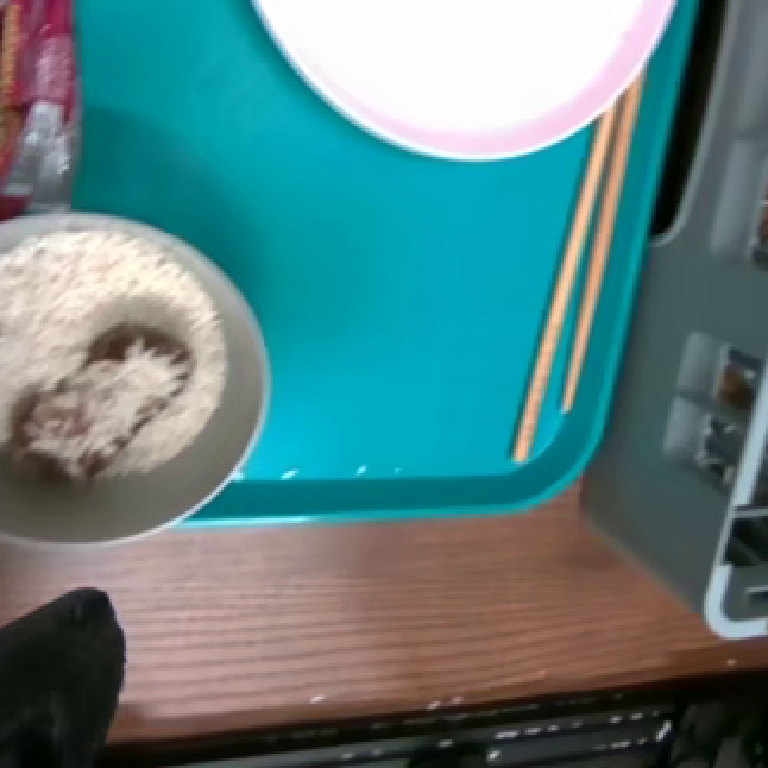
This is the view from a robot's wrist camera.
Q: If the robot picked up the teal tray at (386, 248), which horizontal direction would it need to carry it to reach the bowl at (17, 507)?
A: left
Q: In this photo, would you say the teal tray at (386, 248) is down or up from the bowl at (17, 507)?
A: up
